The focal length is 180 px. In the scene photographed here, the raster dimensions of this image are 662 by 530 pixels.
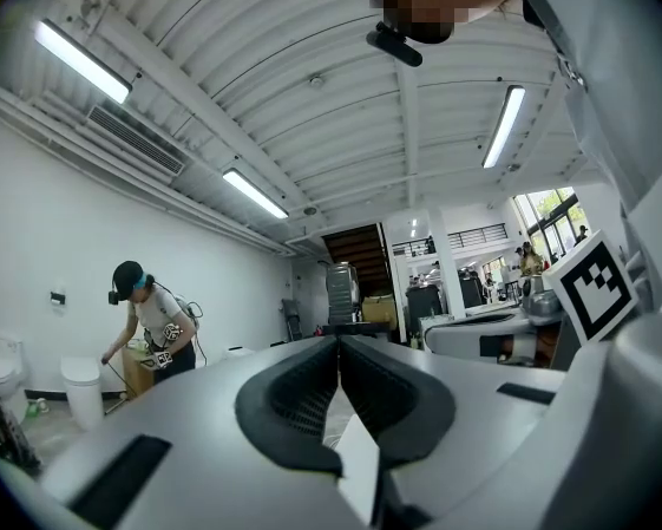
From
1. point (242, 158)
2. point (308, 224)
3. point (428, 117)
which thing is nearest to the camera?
point (428, 117)

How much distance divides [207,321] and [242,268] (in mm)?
1236

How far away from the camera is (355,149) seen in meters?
1.906

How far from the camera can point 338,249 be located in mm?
4306

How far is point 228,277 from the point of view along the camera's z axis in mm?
3003

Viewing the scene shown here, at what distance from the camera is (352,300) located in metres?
3.373

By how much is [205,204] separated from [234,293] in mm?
1661

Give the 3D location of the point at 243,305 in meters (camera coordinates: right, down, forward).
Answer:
(-1.680, 0.790, 3.244)

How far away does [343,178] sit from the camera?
244.9cm

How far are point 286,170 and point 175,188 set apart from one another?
70.88 inches

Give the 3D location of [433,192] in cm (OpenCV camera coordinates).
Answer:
(192.3, -133.0, 287.6)

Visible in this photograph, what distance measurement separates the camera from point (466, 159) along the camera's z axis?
6.498 feet

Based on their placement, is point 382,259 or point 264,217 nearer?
point 264,217

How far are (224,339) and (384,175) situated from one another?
3.697m

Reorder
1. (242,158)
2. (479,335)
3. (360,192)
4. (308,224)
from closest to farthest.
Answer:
(479,335), (242,158), (360,192), (308,224)

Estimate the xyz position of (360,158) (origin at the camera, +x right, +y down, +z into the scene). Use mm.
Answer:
(379, -1381, 2061)

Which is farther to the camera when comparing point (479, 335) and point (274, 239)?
point (274, 239)

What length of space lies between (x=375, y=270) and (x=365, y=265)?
343 mm

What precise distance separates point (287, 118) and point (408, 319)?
137.95 inches

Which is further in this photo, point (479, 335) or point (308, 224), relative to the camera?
point (308, 224)

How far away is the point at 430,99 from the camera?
47.27 inches

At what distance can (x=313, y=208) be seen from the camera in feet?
8.327

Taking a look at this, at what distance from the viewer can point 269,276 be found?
13.442 feet
